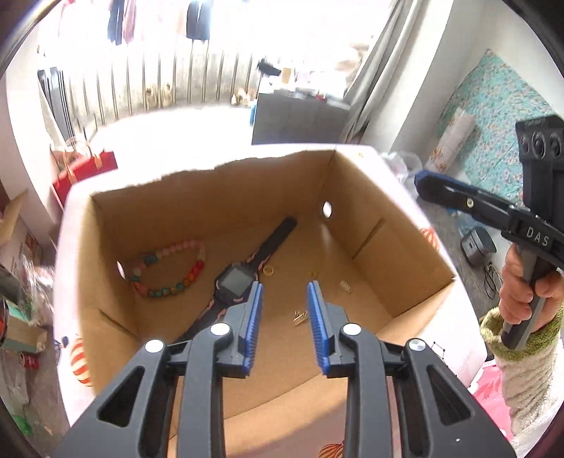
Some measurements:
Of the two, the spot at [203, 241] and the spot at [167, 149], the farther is the spot at [167, 149].
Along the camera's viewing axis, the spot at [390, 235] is 0.25m out.
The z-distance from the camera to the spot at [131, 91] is 1.34m.
